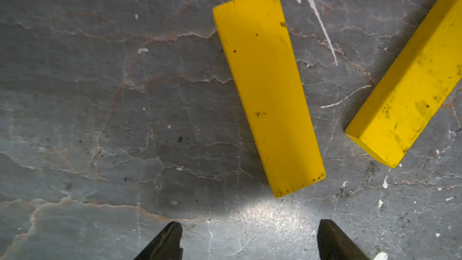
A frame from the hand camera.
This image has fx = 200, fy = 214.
The yellow block at 459,25 has a depth from the camera of 9.9 cm.
The side of the gripper that the yellow block at 459,25 is on is the right.
